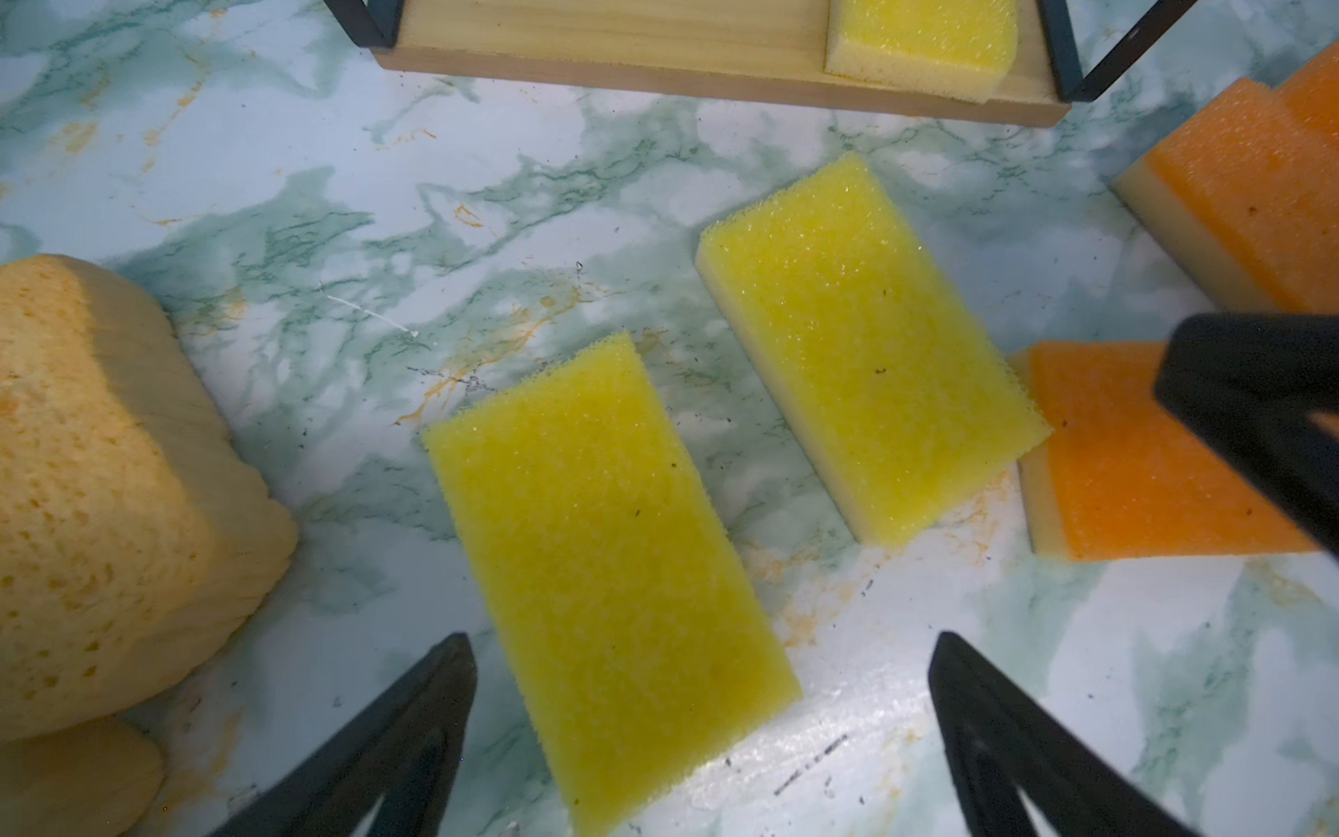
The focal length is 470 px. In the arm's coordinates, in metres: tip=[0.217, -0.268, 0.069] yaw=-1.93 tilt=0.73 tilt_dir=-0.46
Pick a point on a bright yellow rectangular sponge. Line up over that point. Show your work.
Bright yellow rectangular sponge: at (639, 643)
Where the gripper would land: (682, 619)
Offset right in the image: about -0.013 m
Offset up in the image: about -0.006 m
Image right, in the arm's axes = (cos(yaw), sin(yaw)) = (cos(-1.93), sin(-1.93)) = (-0.352, -0.936)
Image up, in the arm's axes = (-sin(yaw), cos(yaw)) = (0.936, -0.352)
Move = offset right * image right + offset up * image up = -0.013 * (-0.352, -0.936) + (-0.006) * (0.936, -0.352) = (-0.001, 0.014) m
Goal = tip + move = (0.217, -0.268) + (-0.001, 0.014) = (0.216, -0.254) m
Distance to move = sqrt((-0.001)^2 + 0.014^2) = 0.014 m
Lined up before the move (within 0.02 m)? 0.014 < 0.02, so yes
